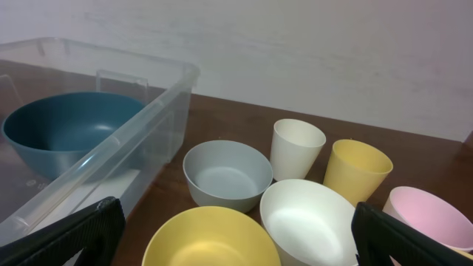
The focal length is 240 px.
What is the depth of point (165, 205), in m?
0.307
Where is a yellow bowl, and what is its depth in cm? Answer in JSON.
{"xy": [211, 236], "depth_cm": 26.2}
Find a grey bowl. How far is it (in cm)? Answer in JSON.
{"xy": [227, 168], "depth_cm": 38.0}
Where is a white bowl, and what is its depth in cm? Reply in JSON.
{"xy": [307, 213], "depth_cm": 31.9}
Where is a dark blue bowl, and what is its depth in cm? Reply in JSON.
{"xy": [56, 128], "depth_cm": 35.0}
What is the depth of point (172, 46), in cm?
56.8
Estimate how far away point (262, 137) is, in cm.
48.8
